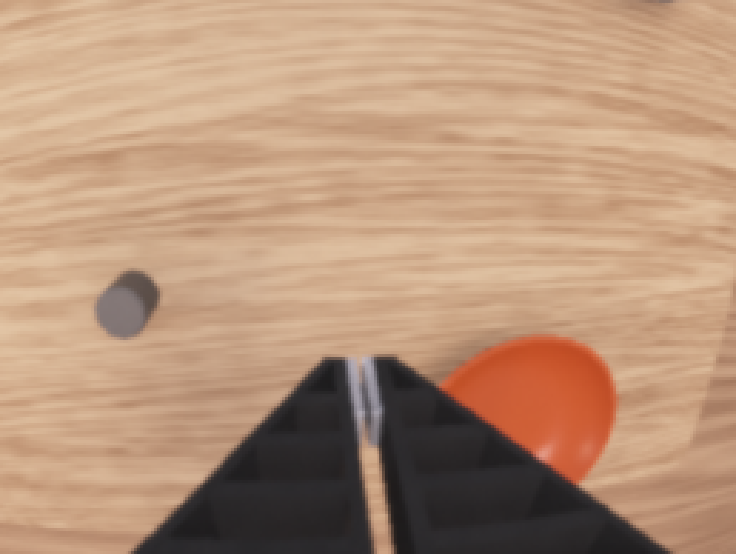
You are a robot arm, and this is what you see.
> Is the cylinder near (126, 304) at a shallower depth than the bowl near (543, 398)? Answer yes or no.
Yes.
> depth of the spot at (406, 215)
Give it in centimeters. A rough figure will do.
24 centimeters.
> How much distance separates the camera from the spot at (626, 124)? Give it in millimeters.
240 millimeters.
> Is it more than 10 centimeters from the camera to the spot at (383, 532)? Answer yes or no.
Yes.
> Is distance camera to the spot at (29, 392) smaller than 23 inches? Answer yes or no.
Yes.
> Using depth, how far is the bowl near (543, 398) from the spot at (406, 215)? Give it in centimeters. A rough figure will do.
13 centimeters.
